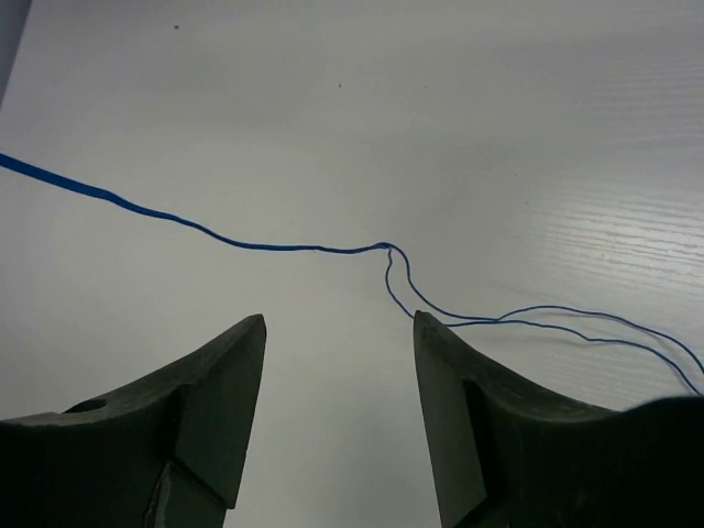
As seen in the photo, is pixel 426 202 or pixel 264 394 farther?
pixel 264 394

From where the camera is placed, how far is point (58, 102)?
0.480 metres

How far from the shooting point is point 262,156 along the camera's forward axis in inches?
13.35

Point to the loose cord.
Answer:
(330, 248)

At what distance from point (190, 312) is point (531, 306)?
0.252 m

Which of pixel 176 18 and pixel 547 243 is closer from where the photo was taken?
pixel 547 243

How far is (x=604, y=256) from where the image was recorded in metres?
0.227

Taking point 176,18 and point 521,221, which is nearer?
point 521,221

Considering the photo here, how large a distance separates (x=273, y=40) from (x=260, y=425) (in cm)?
30.1

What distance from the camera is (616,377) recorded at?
0.216 metres

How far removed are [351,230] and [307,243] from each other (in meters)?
0.035

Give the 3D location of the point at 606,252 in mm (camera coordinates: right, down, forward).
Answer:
(133, -8, 227)

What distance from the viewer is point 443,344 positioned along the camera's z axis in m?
0.110

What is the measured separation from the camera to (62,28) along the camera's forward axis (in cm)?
50.4

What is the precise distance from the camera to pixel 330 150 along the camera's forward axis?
1.026ft

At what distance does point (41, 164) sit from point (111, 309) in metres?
0.218

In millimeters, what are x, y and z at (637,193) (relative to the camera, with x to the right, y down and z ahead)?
(148, -39, 225)

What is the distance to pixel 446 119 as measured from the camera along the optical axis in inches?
10.95
